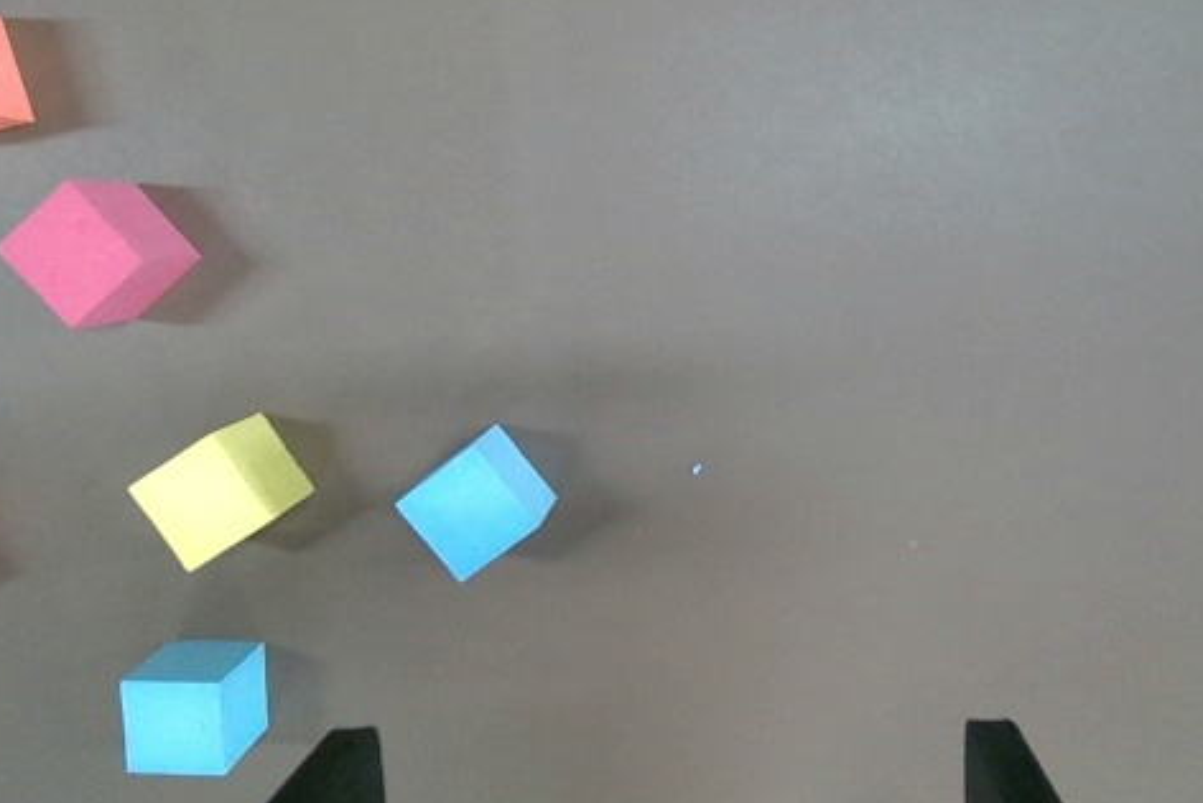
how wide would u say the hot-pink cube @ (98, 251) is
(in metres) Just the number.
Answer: 0.079
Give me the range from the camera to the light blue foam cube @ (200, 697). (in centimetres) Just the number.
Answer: 58.2
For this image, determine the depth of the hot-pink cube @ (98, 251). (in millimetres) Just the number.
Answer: 542
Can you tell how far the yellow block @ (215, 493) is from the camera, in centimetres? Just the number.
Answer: 56.2
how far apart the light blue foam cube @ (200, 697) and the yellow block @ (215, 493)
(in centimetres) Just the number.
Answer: 12.7
